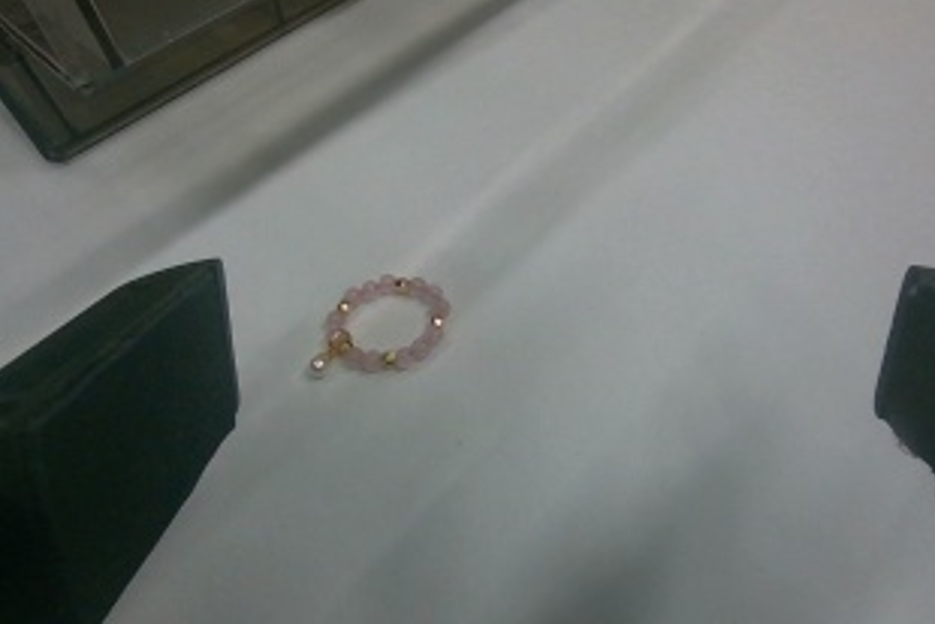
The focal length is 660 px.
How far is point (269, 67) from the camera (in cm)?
21.0
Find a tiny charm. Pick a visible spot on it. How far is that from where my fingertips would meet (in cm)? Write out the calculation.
Where the fingertips would meet: pixel (550, 306), depth ≈ 11.4 cm
Tiny charm: pixel (372, 360), depth ≈ 15.3 cm
Ahead = object depth − fingertip depth = 15.3 − 11.4 = 3.9 cm
Right of the fingertips ≈ -3.8 cm
Down from the fingertips ≈ 1.5 cm
Distance = √(ahead² + right² + down²) = √(3.9² + (-3.8)² + 1.5²) = 5.6 cm
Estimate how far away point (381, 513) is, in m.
0.136
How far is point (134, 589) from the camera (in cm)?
12.7
